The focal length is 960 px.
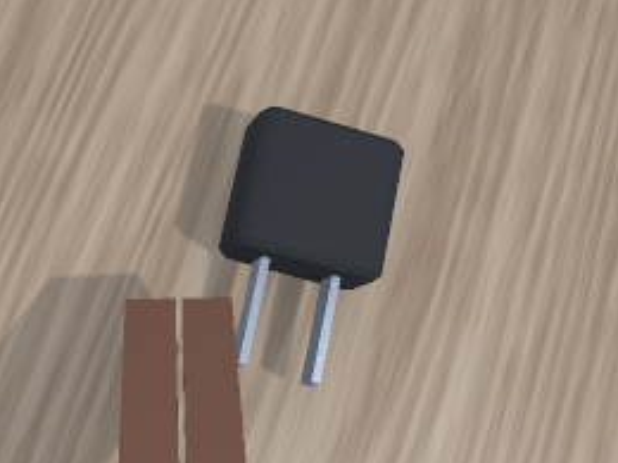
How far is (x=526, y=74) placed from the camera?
0.20 m

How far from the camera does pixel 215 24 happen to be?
18.0 cm

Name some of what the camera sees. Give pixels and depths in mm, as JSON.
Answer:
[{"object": "plug", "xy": [310, 214], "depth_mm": 160}]

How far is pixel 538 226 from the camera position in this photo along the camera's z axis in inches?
7.57

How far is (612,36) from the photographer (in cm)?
20.6

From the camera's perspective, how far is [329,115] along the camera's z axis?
18.4cm

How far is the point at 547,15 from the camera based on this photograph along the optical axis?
0.20m
